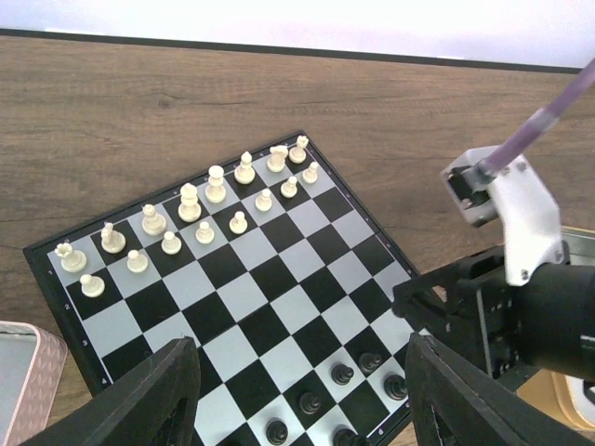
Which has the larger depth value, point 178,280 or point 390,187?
Point 390,187

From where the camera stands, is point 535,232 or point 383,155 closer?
Point 535,232

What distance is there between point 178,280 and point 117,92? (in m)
0.235 m

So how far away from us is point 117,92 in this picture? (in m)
0.393 m

